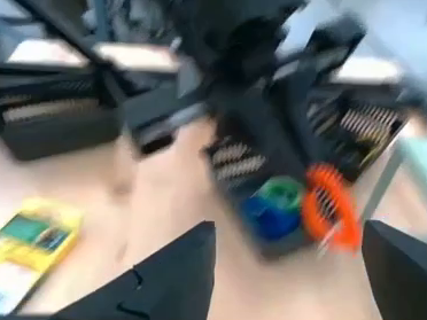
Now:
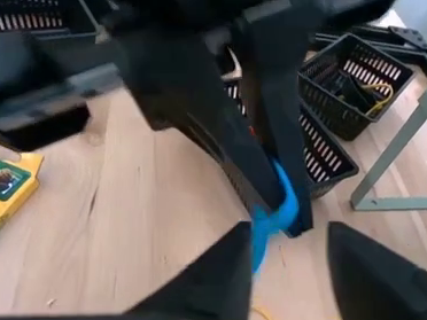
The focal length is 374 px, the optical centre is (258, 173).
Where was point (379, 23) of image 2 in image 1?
[374, 76]
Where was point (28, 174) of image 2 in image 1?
[70, 231]
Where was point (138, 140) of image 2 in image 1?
[161, 196]
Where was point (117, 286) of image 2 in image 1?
out of view
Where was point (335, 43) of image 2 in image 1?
[333, 98]
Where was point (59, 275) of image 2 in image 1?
hidden
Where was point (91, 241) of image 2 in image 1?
hidden
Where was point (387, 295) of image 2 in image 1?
on the gripper
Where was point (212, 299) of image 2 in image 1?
on the gripper
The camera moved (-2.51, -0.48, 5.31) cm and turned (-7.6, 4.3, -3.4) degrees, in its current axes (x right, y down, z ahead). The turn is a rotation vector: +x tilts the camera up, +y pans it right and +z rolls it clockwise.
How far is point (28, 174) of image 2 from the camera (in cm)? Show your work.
Match in image 1: (70, 231)
Lens distortion: small
Corrected for the turn = (70, 231) rotated by (7.6, -4.3, 3.4) degrees = (34, 170)
Parallax in x = 34 - 28 = 6 px, too small to triangulate
Depth: about 31.3 cm
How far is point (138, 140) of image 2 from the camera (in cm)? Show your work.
Match in image 1: (161, 196)
Lens distortion: small
Corrected for the turn = (161, 196) rotated by (7.6, -4.3, 3.4) degrees = (130, 139)
Parallax in x = 130 - 138 = -8 px, too small to triangulate
Depth: about 38.1 cm
